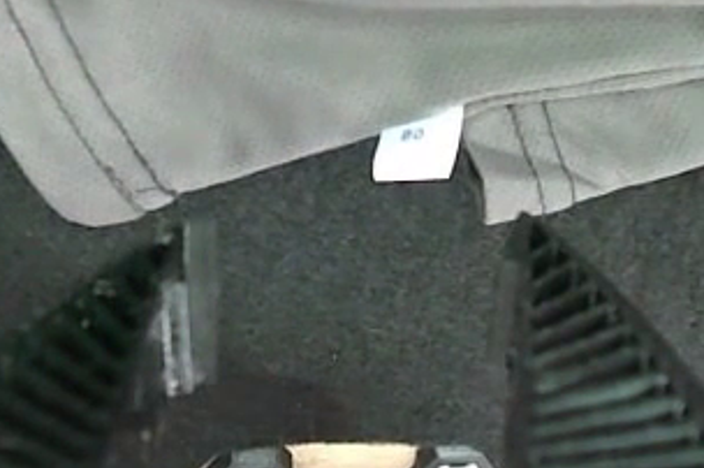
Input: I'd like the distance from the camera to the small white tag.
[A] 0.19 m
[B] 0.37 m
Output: [A]
